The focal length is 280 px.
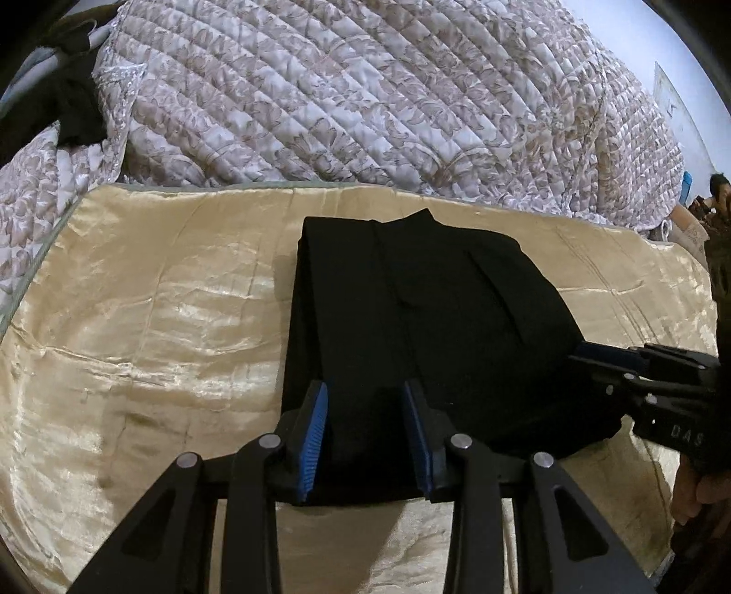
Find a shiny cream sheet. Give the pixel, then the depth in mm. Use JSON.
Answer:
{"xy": [160, 320], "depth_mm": 161}

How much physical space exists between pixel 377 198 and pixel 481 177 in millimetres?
190

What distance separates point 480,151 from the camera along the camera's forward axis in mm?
324

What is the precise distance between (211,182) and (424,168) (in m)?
0.288

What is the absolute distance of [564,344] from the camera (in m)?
0.145

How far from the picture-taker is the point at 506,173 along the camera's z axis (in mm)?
368

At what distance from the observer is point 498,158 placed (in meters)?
0.337

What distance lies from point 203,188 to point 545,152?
0.533m

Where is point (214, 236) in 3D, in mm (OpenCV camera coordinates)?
(-135, -71, 228)

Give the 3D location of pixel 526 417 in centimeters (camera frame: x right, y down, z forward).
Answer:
(8.8, 5.5, 12.4)

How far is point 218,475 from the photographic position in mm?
62

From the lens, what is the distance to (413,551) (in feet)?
0.304

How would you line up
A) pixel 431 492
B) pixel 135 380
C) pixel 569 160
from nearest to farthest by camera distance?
pixel 431 492
pixel 135 380
pixel 569 160

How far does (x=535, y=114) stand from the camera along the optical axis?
0.275 metres

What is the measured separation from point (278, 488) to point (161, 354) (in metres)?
0.139

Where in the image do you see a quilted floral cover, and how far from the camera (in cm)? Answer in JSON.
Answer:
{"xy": [365, 100], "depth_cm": 28.6}

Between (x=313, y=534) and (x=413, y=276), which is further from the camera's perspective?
(x=413, y=276)

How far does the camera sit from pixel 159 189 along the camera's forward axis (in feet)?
0.859

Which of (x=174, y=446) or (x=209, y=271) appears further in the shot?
(x=209, y=271)
